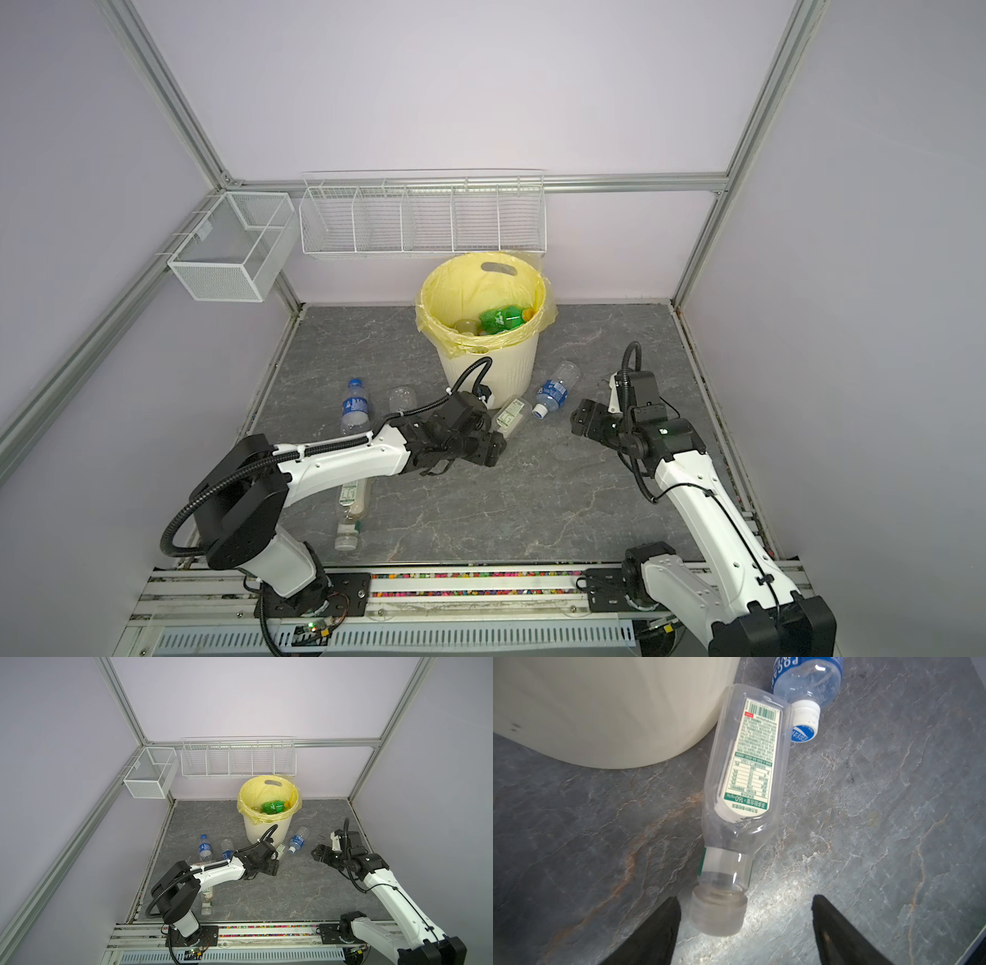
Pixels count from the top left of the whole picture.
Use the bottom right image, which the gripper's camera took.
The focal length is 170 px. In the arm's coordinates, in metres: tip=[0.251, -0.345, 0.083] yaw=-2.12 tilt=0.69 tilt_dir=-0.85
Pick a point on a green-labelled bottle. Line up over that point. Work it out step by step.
Green-labelled bottle: pixel (741, 785)
Spot straight below the gripper: (733, 896)
Error right in the image ≈ 0.002 m
Error up in the image ≈ 0.068 m
Image right, in the arm's axes = (cos(yaw), sin(yaw)) = (cos(-2.12), sin(-2.12)) = (-0.522, -0.853)
Image up, in the arm's axes = (-sin(yaw), cos(yaw)) = (0.853, -0.522)
Move = error right × image right + error up × image up = 0.002 × (-0.522, -0.853) + 0.068 × (0.853, -0.522) = (0.057, -0.037) m
Target = tip + move = (0.251, -0.345) + (0.057, -0.037) = (0.308, -0.382) m
Length of the move = √(0.057² + (-0.037)²) = 0.068 m
Lined up to begin with (within 0.02 m)? 0.068 ≥ 0.02, so no
